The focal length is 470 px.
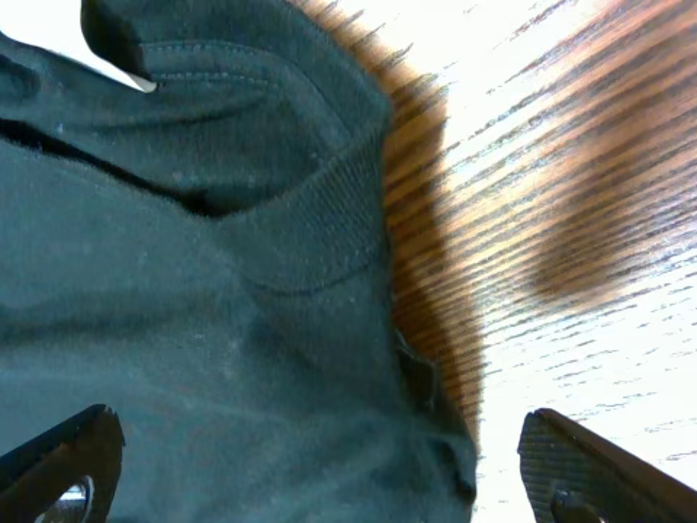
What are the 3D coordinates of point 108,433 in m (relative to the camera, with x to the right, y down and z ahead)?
(-0.046, 0.033, 0.087)

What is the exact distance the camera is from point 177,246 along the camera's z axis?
131 millimetres

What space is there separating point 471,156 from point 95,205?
0.104m

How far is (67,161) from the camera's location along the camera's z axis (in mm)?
127

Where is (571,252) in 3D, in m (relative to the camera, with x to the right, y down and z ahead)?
(0.051, -0.002, 0.111)

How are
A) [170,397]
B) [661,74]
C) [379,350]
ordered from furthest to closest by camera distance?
[170,397] > [379,350] > [661,74]

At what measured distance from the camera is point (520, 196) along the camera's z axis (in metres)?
0.110

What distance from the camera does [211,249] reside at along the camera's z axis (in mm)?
127

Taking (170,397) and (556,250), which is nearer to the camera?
(556,250)

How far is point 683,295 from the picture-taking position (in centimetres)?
10.8

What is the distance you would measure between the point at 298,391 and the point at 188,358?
0.035 m

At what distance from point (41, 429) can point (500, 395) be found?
0.180 metres

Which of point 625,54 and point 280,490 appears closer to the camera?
point 625,54

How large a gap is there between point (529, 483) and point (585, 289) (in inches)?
1.83

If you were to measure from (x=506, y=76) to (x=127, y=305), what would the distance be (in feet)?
0.411

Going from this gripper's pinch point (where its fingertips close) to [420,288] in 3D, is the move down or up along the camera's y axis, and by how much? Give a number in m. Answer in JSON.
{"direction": "up", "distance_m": 0.027}

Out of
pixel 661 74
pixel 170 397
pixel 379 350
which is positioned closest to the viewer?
pixel 661 74

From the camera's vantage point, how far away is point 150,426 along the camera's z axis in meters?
0.168

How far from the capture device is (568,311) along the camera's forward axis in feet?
0.385

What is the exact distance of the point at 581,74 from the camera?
0.317 ft

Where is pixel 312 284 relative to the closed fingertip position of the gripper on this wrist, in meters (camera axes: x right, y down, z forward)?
(-0.003, -0.029, 0.023)

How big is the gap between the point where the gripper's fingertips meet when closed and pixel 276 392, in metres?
0.045

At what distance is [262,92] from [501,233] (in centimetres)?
6.6

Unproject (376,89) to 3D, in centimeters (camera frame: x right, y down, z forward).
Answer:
(0.6, -3.9, 10.7)

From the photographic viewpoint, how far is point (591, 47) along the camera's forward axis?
0.094 m

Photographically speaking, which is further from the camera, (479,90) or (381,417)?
(381,417)

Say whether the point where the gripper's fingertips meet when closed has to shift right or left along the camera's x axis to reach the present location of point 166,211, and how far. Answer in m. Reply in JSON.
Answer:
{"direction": "left", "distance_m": 0.044}
